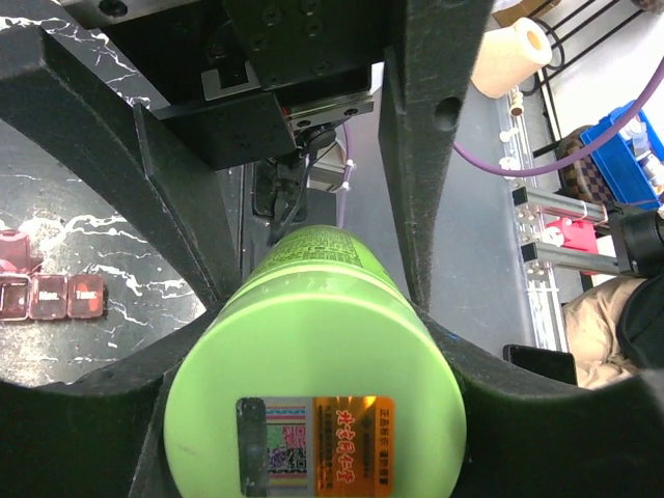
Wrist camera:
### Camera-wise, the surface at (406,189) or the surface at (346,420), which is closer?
the surface at (346,420)

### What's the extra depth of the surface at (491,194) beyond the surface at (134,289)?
0.314 m

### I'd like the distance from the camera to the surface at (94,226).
0.410 m

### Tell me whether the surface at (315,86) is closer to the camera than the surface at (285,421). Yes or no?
no

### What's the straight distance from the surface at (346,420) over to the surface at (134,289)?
0.398 m

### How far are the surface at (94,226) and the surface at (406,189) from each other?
0.384 m

